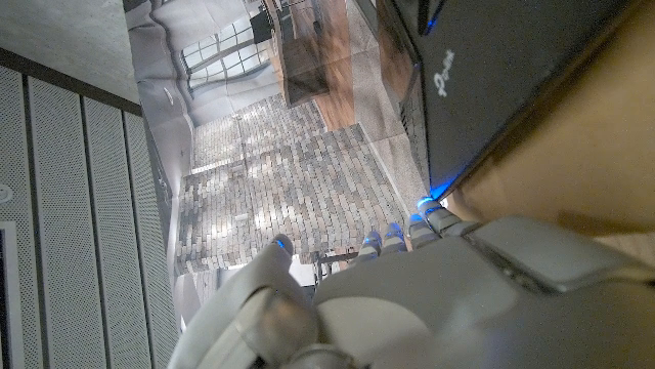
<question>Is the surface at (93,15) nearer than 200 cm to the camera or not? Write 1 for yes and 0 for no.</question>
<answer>1</answer>
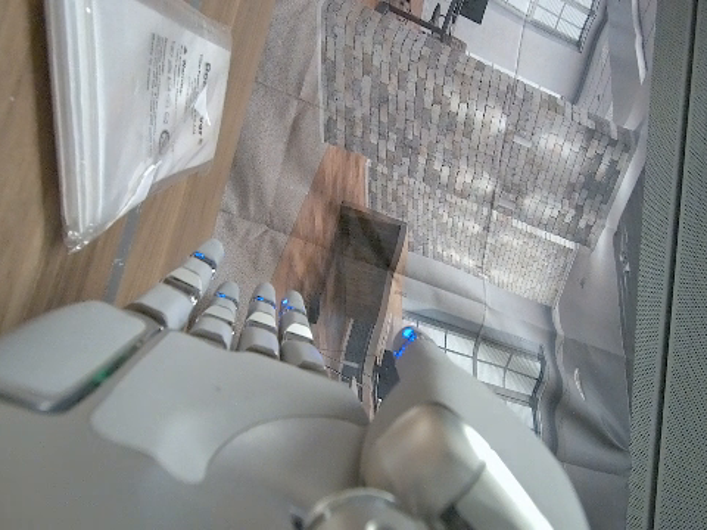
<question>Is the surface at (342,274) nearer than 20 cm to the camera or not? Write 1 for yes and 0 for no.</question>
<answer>0</answer>
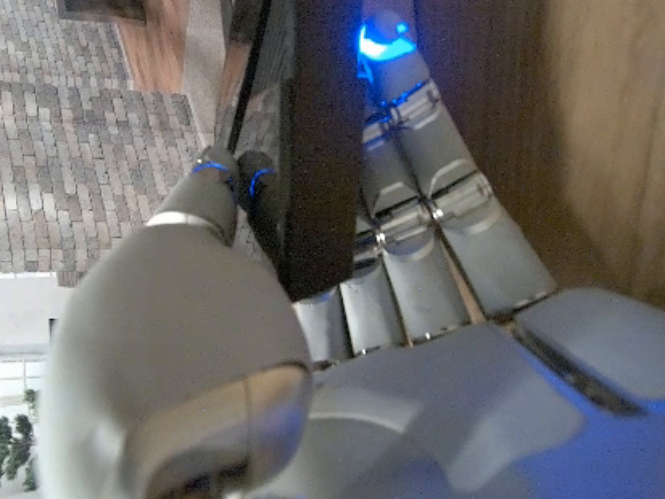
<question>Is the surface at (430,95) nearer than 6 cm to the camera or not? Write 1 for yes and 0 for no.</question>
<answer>0</answer>
